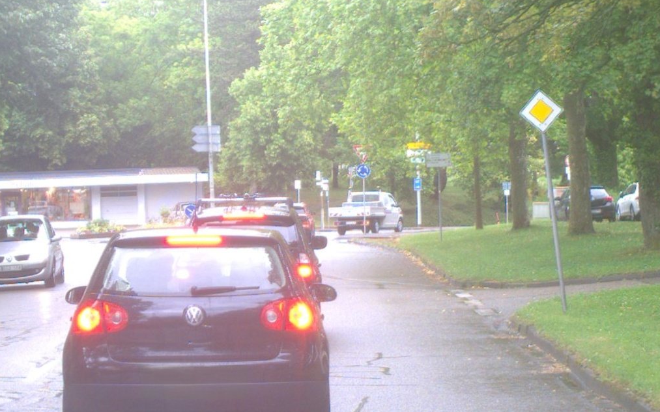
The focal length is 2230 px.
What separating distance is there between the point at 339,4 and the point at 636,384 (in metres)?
41.7

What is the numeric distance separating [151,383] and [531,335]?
46.9 feet

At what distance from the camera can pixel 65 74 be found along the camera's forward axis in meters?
49.1

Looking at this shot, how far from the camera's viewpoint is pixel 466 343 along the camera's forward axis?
85.1 ft

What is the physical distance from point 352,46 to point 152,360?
162ft

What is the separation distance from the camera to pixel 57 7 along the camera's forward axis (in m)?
47.5

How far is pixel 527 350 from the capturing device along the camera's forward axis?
24687 mm

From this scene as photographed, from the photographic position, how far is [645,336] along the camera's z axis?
23.9 m

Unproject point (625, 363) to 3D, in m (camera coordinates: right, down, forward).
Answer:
(2.72, 1.44, 20.53)

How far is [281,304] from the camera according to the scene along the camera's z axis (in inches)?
542

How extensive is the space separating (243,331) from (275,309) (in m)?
0.24

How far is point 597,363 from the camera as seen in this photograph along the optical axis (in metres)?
21.6

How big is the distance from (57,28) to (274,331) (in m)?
35.0

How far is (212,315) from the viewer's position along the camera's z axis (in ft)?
45.1

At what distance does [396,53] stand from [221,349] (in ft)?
140

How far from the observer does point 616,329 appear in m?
25.6

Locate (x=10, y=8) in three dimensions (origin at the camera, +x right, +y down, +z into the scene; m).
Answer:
(-6.66, -4.09, 46.54)

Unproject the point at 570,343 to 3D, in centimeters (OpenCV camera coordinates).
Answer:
(265, 150, 2456)
